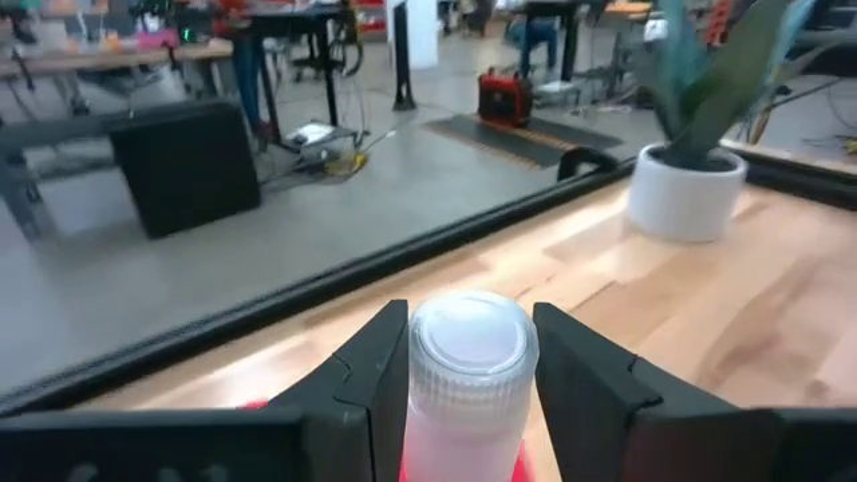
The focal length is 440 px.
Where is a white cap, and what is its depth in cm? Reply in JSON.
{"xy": [474, 342], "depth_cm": 9.8}
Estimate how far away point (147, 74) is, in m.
2.58
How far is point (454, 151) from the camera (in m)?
3.17
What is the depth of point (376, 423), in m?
0.07
